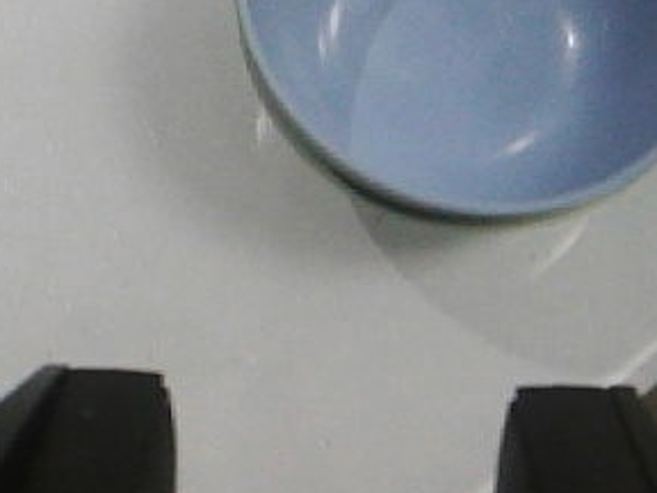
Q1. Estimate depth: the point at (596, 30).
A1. About 34.1 cm.

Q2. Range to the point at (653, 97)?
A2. About 30.9 cm.

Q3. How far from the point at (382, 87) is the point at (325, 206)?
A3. About 4.2 cm.

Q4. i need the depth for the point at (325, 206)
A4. About 35.4 cm.

